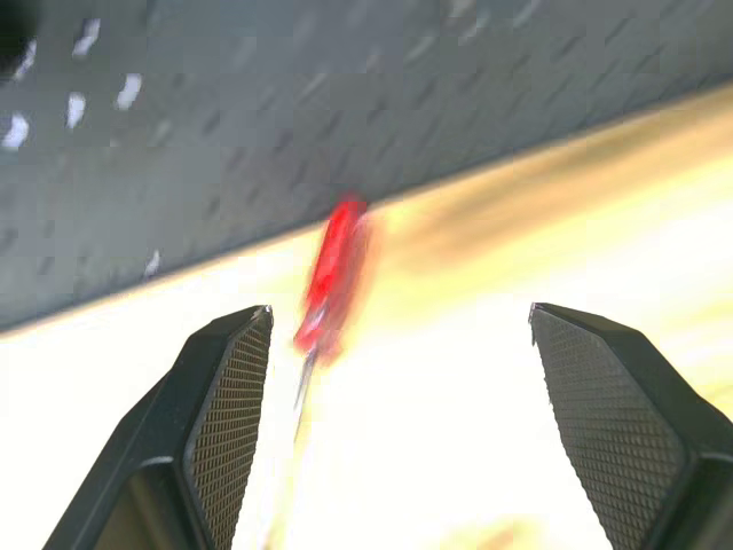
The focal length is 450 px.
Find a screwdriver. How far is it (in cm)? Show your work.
Position in the image: (339, 262)
Edges: (296, 415), (357, 198)
Apparent span = sqrt((357 - 296)^2 + (415 - 198)^2) = 225 px
Physical span ≈ 12.0 cm
Distance from the camera = focal length * physical span / apparent span = 450 * 12.0 / 225 = 24.0 cm
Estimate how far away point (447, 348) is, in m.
0.21
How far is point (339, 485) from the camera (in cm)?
19.1
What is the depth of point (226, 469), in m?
0.07
